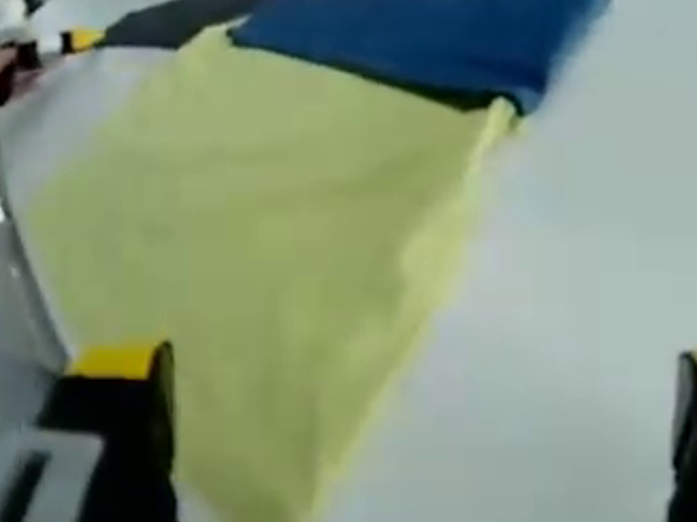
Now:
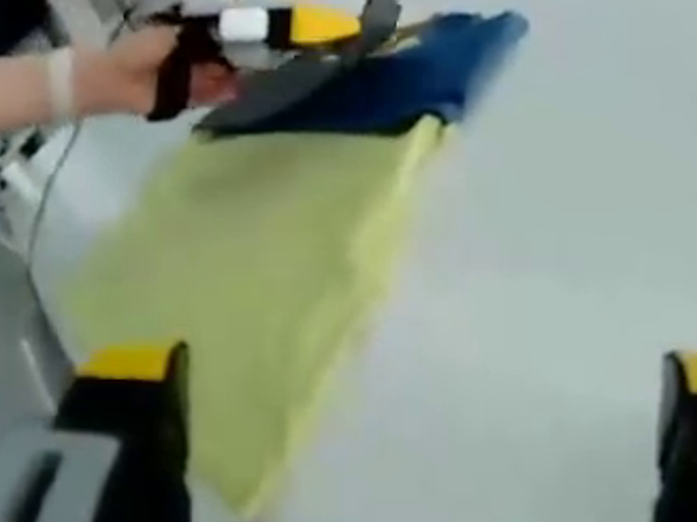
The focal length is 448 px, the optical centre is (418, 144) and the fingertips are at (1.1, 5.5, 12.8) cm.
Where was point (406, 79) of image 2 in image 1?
[483, 43]
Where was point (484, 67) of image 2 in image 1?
[568, 41]
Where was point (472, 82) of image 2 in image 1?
[554, 57]
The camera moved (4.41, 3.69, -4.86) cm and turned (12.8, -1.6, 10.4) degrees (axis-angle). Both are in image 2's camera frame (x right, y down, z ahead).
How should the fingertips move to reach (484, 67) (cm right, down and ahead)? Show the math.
Same point in image 1: (568, 41)
Lens distortion: small
With the camera's turn undone = (568, 41) rotated by (-12.8, 1.6, -10.4) degrees = (565, 116)
Parallax in x = 565 - 484 = 81 px
Pixels from centre = 565 - 418 = 147 px
Depth = (focal length · move right - pixels from centre · move ahead) / parallax = (448 · 4.41 - 147 · (-4.86)) / 81 = (1975.68 - (-714.42)) / 81 = 2690.1 / 81 = 33.2 cm
Right of the camera ≈ 5.0 cm
Down from the camera ≈ -5.9 cm
From the fingertips = (right, down, depth) - fingertips = (5.0, -5.9, 33.2) - (1.1, 5.5, 12.8) = (3.9, -11.4, 20.4) cm
If I closed now, would that point be between the fingertips? no
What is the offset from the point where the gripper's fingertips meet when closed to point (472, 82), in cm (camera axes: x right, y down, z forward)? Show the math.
Same point in image 1: (554, 57)
Lens distortion: small
With the camera's turn undone = (554, 57) rotated by (-12.8, 1.6, -10.4) degrees = (556, 134)
Parallax in x = 556 - 472 = 84 px
Pixels from centre = 556 - 418 = 138 px
Depth = (focal length · move right - pixels from centre · move ahead) / parallax = (448 · 4.41 - 138 · (-4.86)) / 84 = (1975.68 - (-670.68)) / 84 = 2646.36 / 84 = 31.5 cm
Right of the camera = (x - centre x) · depth / focal length = (472 - 418) · 31.5 / 448 = 3.8 cm
Down from the camera = (y - centre y) · depth / focal length = (82 - 144) · 31.5 / 448 = -4.4 cm
From the fingertips = (right, down, depth) - fingertips = (3.8, -4.4, 31.5) - (1.1, 5.5, 12.8) = (2.7, -9.9, 18.7) cm
If I closed now, would that point be between the fingertips? no
